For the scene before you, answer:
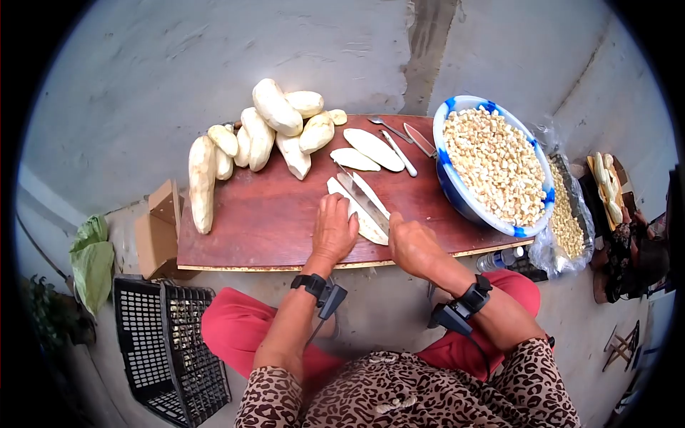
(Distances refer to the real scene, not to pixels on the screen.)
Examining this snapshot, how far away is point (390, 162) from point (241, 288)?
0.658 meters

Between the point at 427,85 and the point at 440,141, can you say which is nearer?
the point at 440,141

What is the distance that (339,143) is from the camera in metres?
0.516

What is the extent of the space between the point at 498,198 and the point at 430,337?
517 mm

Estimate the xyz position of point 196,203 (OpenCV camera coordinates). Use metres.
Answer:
(-0.345, -0.038, 0.403)

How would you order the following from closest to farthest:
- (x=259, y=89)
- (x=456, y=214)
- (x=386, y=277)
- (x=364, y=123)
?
1. (x=259, y=89)
2. (x=456, y=214)
3. (x=364, y=123)
4. (x=386, y=277)

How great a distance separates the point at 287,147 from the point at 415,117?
1.215ft

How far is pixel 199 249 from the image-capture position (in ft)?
1.445

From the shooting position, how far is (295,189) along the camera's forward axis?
1.604ft

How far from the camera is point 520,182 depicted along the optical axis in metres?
0.406

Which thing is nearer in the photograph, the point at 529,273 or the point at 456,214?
the point at 456,214

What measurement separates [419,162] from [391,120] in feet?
0.509

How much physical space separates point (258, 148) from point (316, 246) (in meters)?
0.250

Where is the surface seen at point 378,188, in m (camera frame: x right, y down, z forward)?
(0.064, -0.073, 0.493)

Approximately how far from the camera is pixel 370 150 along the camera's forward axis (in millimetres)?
513

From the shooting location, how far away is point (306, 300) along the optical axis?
341 millimetres

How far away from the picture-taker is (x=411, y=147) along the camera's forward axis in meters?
0.529

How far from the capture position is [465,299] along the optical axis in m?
0.262

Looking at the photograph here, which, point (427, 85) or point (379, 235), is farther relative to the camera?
point (427, 85)

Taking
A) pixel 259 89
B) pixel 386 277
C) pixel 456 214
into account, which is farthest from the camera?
pixel 386 277

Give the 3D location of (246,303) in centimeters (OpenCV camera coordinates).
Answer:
(-19.2, 15.4, 35.2)

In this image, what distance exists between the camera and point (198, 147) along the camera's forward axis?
0.379 metres

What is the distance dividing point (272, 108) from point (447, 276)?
43.4cm
